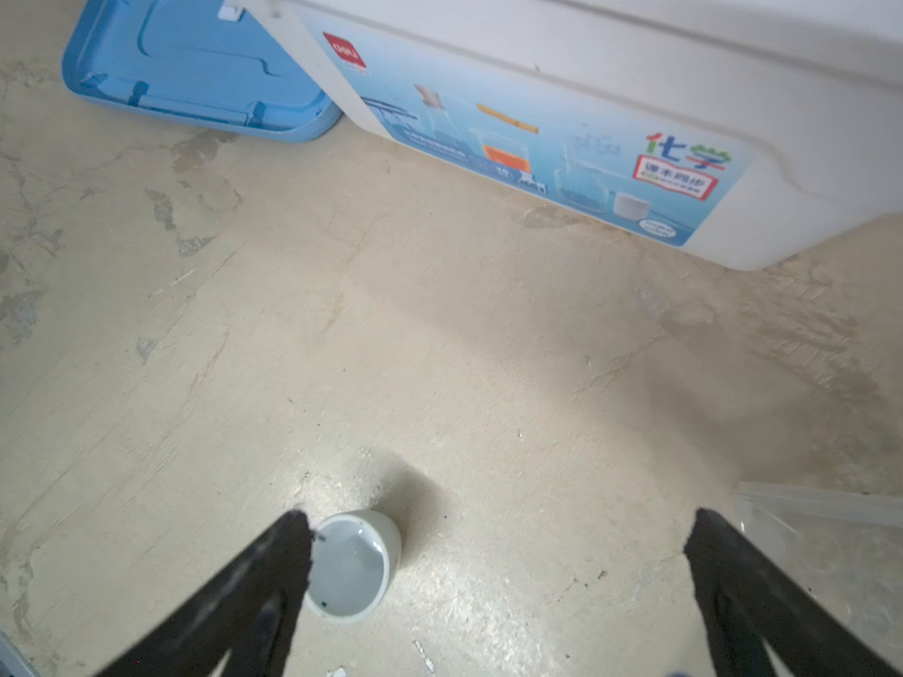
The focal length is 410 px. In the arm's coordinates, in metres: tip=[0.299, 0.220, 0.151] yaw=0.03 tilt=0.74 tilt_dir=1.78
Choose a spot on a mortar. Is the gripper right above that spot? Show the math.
Mortar: pixel (352, 569)
Where the gripper would land: (536, 472)
Gap right in the image ≈ -0.096 m
Gap up in the image ≈ -0.045 m
Image right, in the arm's axes = (cos(yaw), sin(yaw)) = (cos(0.03), sin(0.03)) = (1.000, 0.030)
Image up, in the arm's axes = (-sin(yaw), cos(yaw)) = (-0.030, 1.000)
Move = gap right × image right + gap up × image up = -0.096 × (1.000, 0.030) + (-0.045) × (-0.030, 1.000) = (-0.095, -0.048) m
New position = tip + move = (0.299, 0.220) + (-0.095, -0.048) = (0.204, 0.172) m
Distance to move = √((-0.095)² + (-0.048)²) = 0.106 m
Lined up (within 0.02 m)? 0.106 ≥ 0.02, so no
